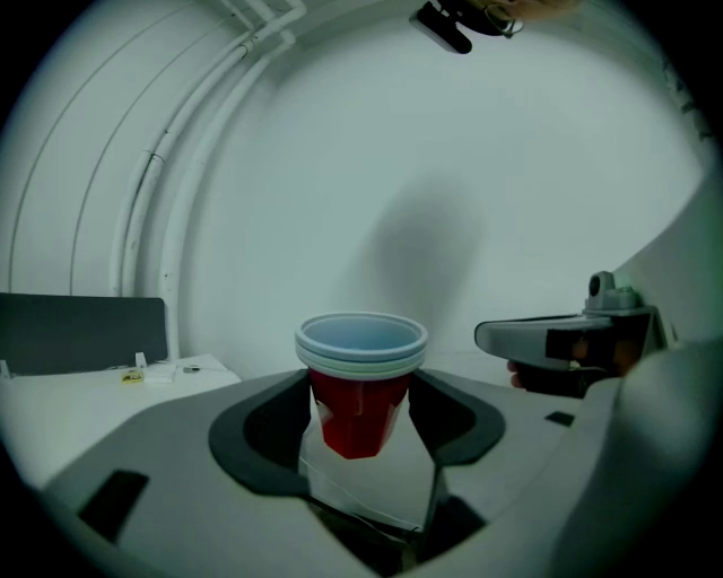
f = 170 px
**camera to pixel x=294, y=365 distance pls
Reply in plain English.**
Pixel x=294, y=365 sits about 0.507 m away.

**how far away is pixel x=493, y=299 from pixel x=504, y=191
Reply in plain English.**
About 0.255 m apart.

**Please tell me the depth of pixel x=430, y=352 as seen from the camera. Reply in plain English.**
The depth is 0.350 m.

